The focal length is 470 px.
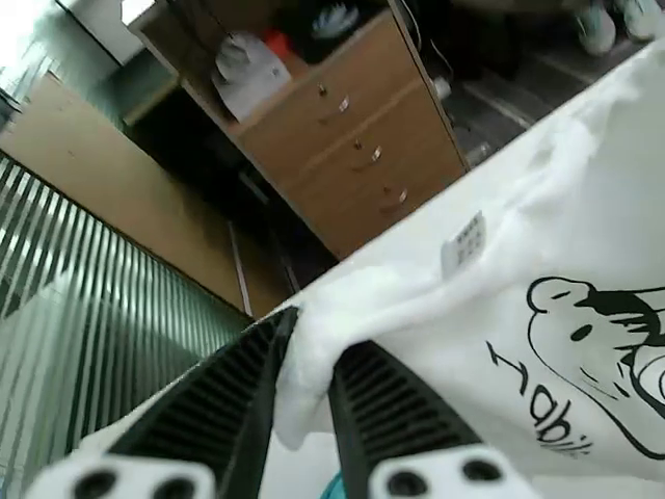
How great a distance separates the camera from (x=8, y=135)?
46.22 inches

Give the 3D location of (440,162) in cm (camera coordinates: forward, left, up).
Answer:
(173.4, -39.3, 31.6)

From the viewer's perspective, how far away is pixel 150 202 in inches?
63.24

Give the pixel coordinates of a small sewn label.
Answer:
(464, 242)

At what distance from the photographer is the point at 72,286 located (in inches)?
42.42

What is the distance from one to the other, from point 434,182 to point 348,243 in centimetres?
41.4

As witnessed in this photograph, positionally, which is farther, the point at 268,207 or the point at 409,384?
the point at 268,207

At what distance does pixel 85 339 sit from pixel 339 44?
109.5cm

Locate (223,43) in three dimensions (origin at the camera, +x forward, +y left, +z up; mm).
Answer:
(1601, 373, 697)

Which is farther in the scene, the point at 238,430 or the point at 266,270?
the point at 266,270

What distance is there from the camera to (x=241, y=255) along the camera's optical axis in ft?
6.626

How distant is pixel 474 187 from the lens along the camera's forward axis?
0.576 metres

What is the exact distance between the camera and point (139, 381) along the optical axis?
108.3cm

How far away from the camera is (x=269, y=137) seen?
1569 mm

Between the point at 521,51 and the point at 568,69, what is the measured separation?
0.240 m

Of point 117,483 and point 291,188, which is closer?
point 117,483

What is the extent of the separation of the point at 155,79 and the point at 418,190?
1.127m

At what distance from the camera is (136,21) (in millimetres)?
1440
